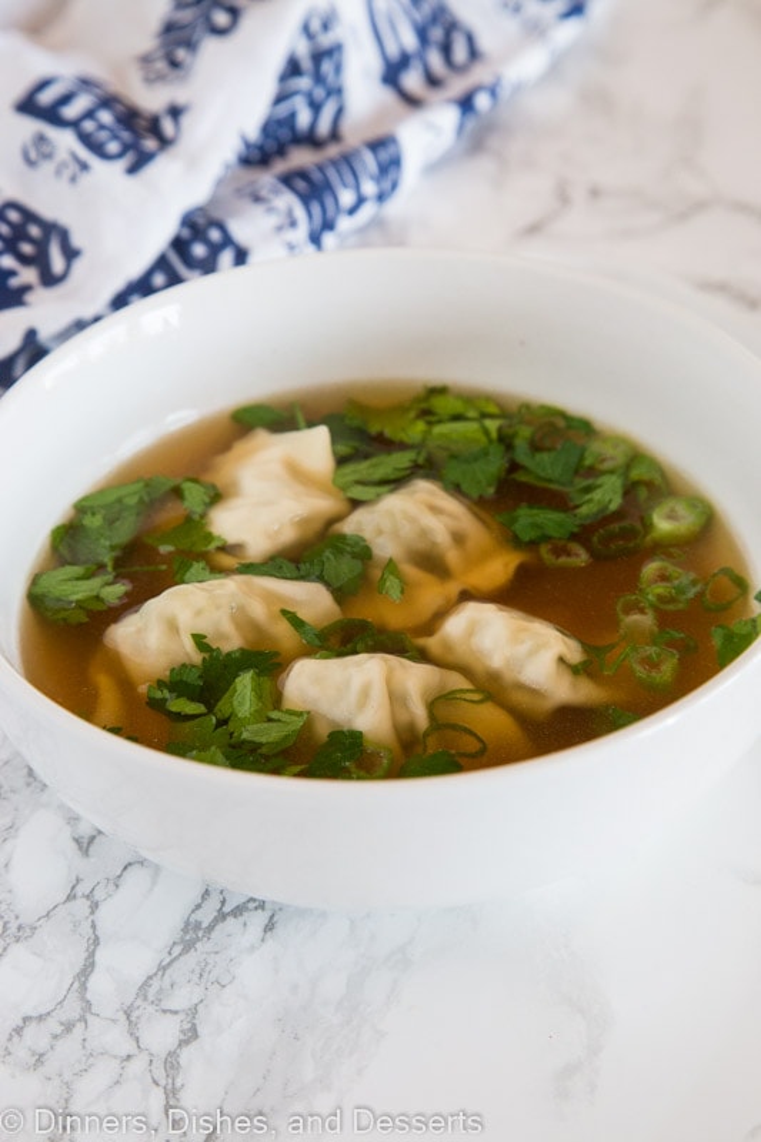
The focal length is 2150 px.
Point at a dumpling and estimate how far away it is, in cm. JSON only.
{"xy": [394, 703], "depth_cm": 42.6}
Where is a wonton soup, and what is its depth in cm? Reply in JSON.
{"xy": [383, 587], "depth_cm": 46.5}
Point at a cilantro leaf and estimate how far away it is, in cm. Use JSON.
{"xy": [351, 637], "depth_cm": 45.3}
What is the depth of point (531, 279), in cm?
51.0
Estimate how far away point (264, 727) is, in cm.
41.8
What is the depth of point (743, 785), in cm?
43.6
